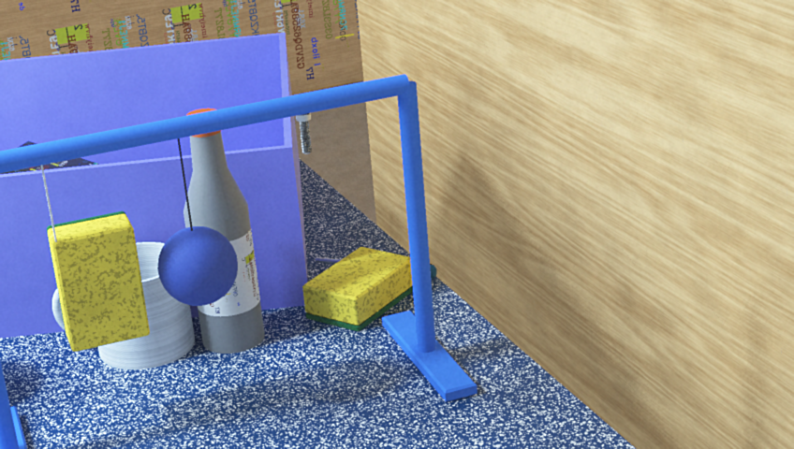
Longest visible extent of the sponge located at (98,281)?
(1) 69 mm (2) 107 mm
(2)
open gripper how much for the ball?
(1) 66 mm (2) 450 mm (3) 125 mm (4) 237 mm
(1)
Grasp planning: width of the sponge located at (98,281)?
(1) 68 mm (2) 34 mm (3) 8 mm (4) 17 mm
(1)
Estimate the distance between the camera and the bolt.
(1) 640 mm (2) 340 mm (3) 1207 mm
(3)
